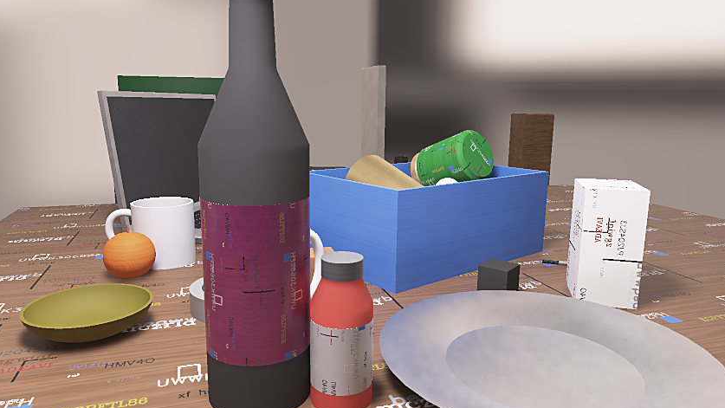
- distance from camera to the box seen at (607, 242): 0.565m
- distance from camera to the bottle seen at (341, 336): 0.359m
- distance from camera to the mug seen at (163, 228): 0.674m
